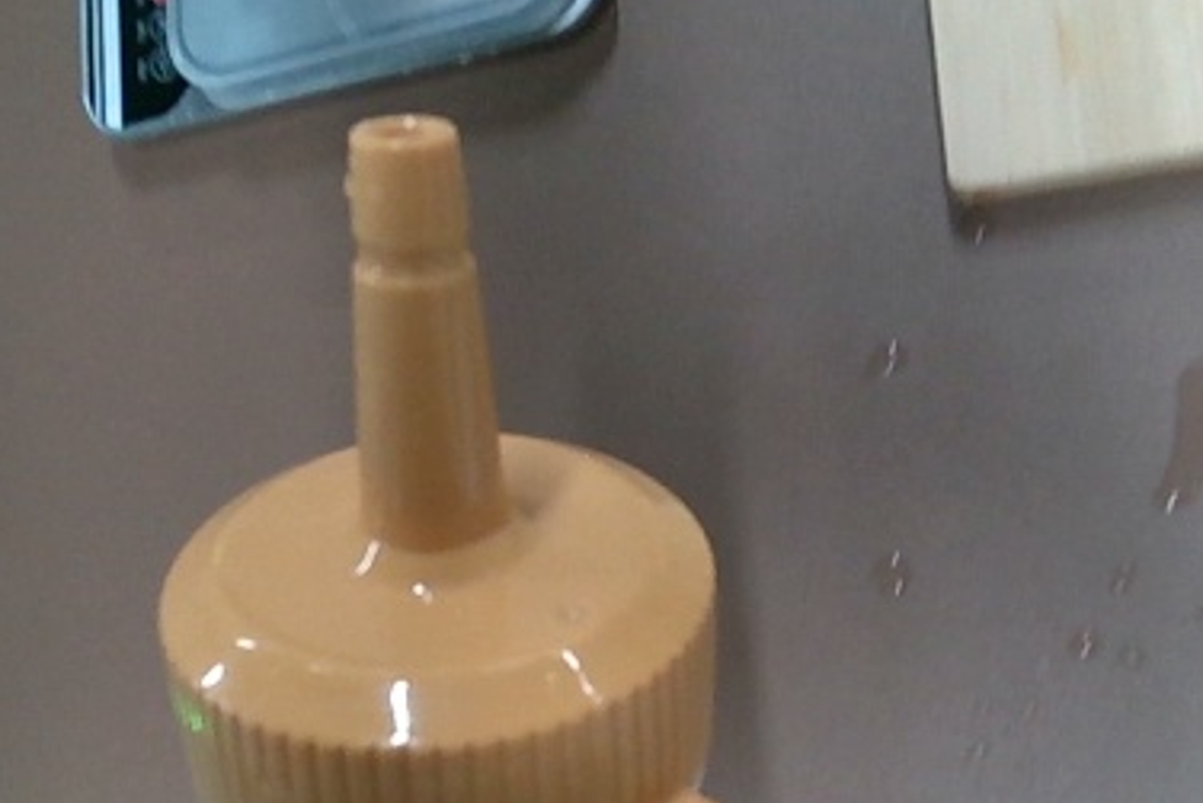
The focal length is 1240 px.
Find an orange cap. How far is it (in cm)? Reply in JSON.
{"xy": [439, 641], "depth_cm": 10.2}
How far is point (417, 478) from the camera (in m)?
0.105
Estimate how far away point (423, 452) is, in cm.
10.4
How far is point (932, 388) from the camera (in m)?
0.360
